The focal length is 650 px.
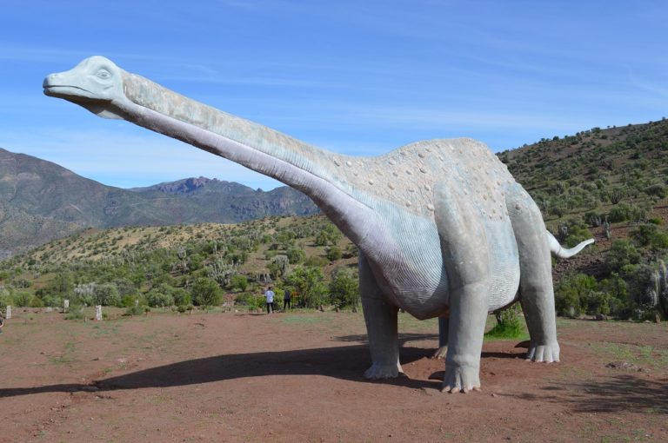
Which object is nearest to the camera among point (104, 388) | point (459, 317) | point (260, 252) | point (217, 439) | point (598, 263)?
point (217, 439)

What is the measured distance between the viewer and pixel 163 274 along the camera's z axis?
38.8 m

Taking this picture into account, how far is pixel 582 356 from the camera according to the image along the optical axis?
1036 cm

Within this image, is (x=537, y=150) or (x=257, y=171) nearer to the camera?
(x=257, y=171)

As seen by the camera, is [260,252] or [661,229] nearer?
[661,229]

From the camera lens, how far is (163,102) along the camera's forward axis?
656cm

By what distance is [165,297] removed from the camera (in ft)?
96.0

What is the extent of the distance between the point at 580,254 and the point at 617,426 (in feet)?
74.5

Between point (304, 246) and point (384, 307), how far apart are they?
32997 mm

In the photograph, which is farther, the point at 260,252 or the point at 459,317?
the point at 260,252

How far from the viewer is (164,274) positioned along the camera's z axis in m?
38.4

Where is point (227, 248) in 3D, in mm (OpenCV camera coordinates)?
(-7018, 1805, 43031)

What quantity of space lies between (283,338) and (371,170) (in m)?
8.22

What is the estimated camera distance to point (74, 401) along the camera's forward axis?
28.2 ft

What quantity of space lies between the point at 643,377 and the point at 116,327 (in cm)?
1377

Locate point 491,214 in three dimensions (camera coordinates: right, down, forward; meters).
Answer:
(2.09, -0.10, 8.64)

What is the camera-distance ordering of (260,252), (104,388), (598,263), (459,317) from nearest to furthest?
(459,317) < (104,388) < (598,263) < (260,252)

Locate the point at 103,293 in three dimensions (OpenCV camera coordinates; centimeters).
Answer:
(-1070, 334, 3038)

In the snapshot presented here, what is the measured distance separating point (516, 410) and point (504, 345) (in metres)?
4.69

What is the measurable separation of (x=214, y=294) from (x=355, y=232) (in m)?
21.6

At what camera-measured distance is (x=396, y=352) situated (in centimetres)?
884

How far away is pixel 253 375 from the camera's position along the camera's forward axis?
9422mm

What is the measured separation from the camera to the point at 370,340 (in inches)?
347
